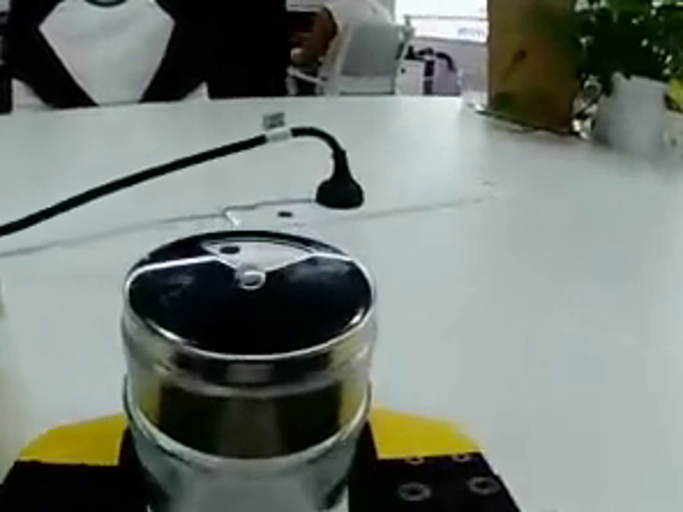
Depth to the spot at pixel <628, 204>, please. (Unit: centimetres) -> Approx. 44.4 cm.
What's the depth of the spot at pixel <178, 187> in this frame in centimetres? -> Approx. 37.9 cm.
Given the spot at pixel <33, 427> and the spot at pixel <499, 93>, return the one closer to the camera. -> The spot at pixel <33, 427>.
Can you estimate how far the spot at pixel <347, 245> is from the spot at pixel <33, 427> in centimetres? -> Approx. 21.2 cm.
Estimate how far from the lens the spot at pixel <185, 326> is. (Unit: centimetres) -> Approx. 6.7 cm.
Find the distance between the spot at pixel <347, 245> and the camera. (Unit: centimetres) -> Approx. 30.6 cm.
